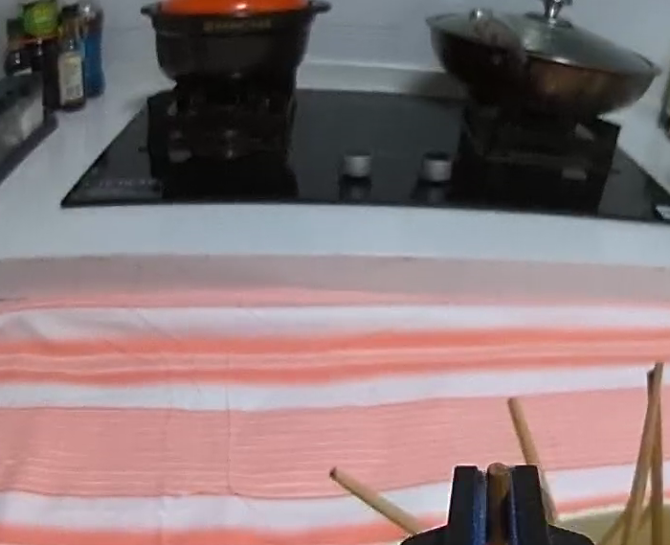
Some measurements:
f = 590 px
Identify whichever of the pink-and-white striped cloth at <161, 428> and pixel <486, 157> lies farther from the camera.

pixel <486, 157>

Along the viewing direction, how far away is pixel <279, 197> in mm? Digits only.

615

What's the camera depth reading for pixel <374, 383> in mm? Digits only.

462

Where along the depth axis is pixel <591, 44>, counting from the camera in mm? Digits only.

668

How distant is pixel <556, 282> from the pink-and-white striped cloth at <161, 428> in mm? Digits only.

380

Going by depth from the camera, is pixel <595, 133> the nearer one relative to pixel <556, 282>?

nope

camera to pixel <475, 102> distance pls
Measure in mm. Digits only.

807

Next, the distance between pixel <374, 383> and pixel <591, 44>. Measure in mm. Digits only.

522

